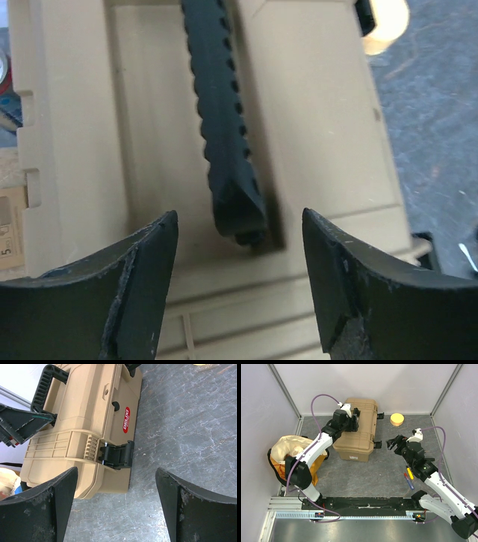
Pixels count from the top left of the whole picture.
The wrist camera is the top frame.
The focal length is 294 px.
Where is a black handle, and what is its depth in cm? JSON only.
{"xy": [220, 112], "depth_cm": 12.0}
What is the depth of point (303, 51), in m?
0.19
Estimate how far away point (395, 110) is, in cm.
46.2
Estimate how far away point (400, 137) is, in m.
0.45
